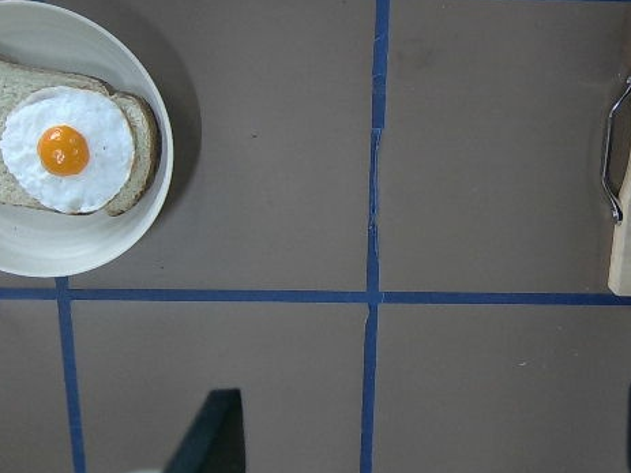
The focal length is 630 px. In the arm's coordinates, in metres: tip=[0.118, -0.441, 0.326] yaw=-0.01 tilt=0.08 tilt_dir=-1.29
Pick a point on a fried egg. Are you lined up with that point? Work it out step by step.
Fried egg: pixel (68, 138)
Spot straight below the gripper: (391, 173)
Gap right in the image ≈ -0.227 m
Gap up in the image ≈ 0.036 m
Image right, in the arm's axes = (cos(yaw), sin(yaw)) = (cos(-0.01), sin(-0.01)) = (1.000, -0.010)
Image up, in the arm's axes = (-sin(yaw), cos(yaw)) = (0.010, 1.000)
Move = gap right · image right + gap up · image up = -0.227 · (1.000, -0.010) + 0.036 · (0.010, 1.000) = (-0.227, 0.038) m
Target = tip + move = (0.118, -0.441) + (-0.227, 0.038) = (-0.109, -0.403) m
Distance to move = √((-0.227)² + 0.038²) = 0.230 m
Lined up (within 0.02 m)? 0.230 ≥ 0.02, so no
